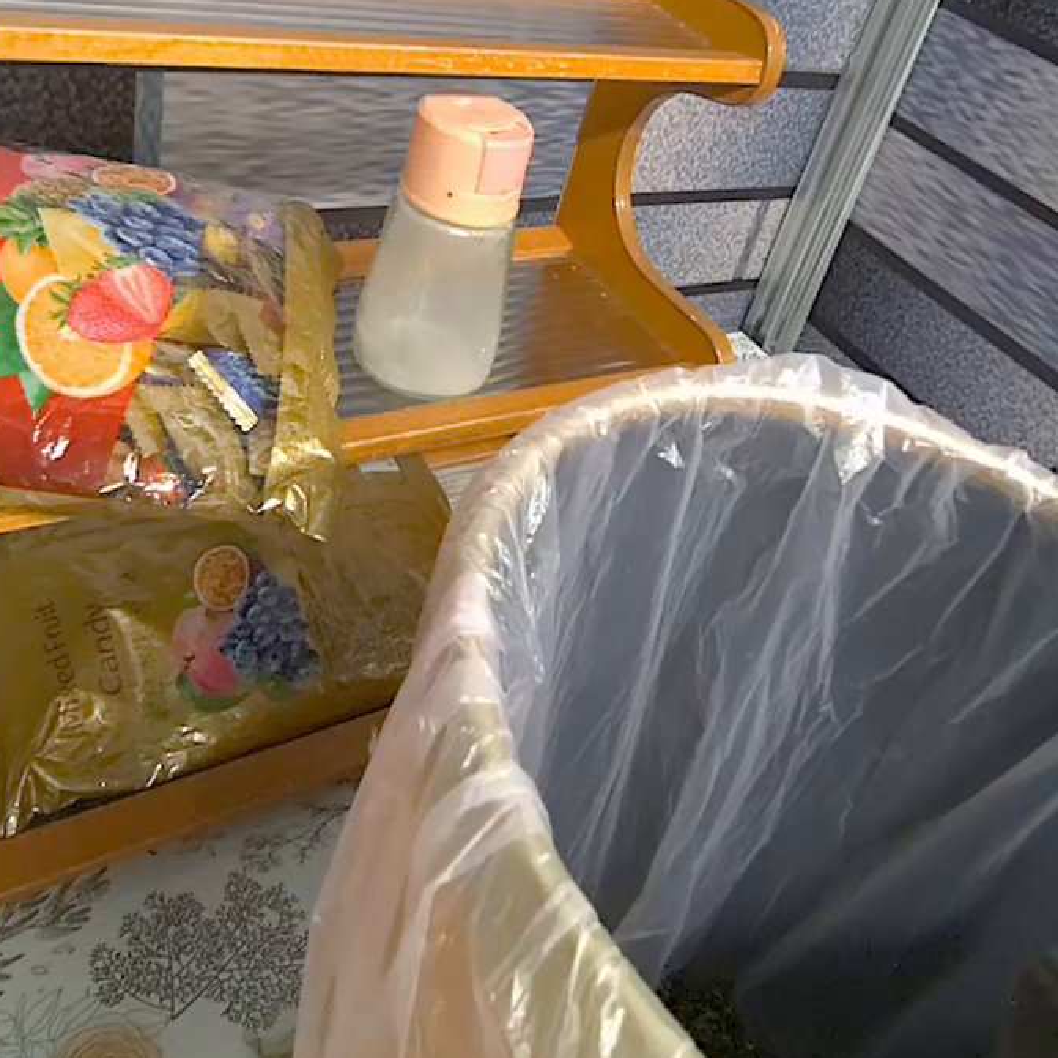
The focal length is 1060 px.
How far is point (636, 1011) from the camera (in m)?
0.158
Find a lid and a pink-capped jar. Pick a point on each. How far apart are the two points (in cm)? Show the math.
Lid: pixel (476, 137), depth ≈ 40.7 cm
Pink-capped jar: pixel (444, 255), depth ≈ 43.3 cm
Gap in the image plane ≈ 4.1 cm
Depth gap = 43.3 - 40.7 = 2.6 cm
Straight-line distance = √(gap in the image plane² + depth gap²) = √(4.1² + 2.6²) = 4.9 cm
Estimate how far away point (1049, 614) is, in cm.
31.7
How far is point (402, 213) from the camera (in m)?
0.435
